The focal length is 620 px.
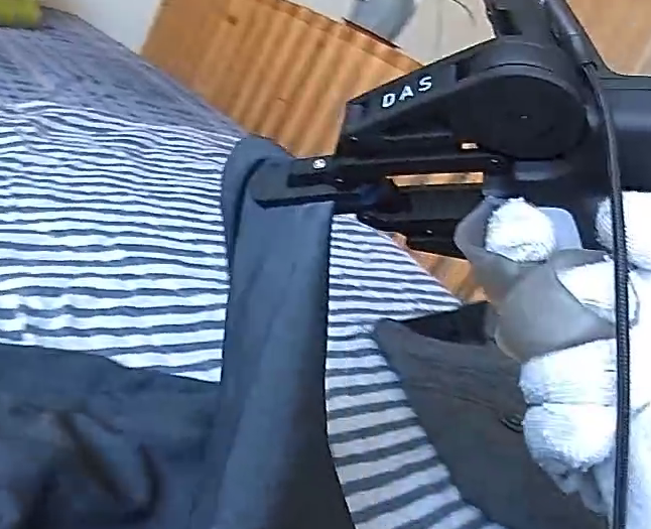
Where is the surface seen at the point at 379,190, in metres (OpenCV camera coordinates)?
(0.024, -0.033, 0.275)

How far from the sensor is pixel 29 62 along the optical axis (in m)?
1.145

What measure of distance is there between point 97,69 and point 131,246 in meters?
0.893

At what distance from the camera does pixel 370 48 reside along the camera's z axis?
1.158m

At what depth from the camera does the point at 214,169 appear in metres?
0.942

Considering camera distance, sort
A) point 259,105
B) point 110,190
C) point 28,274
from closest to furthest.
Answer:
point 28,274 < point 110,190 < point 259,105

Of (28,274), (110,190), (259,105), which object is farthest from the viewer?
(259,105)

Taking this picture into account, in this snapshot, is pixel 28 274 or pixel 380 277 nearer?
pixel 28 274

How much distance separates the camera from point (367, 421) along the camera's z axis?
21.54 inches

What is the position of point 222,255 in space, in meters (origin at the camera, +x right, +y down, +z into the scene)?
(-0.114, -0.011, 0.683)

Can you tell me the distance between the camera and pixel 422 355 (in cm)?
67.0

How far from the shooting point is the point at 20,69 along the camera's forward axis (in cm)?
107.7

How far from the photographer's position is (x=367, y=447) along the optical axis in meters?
0.513

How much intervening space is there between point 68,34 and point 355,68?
0.916 meters

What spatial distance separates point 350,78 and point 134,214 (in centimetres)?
65.6

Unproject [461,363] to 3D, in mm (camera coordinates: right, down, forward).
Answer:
(156, 106, 692)

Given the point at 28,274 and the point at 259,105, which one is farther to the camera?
the point at 259,105

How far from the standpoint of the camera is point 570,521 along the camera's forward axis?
54.5cm

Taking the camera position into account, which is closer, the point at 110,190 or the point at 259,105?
the point at 110,190

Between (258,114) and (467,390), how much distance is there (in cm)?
89.3

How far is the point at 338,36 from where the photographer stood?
1.212 metres

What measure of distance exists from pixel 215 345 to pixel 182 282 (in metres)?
0.096

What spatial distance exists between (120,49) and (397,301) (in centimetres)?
126.6
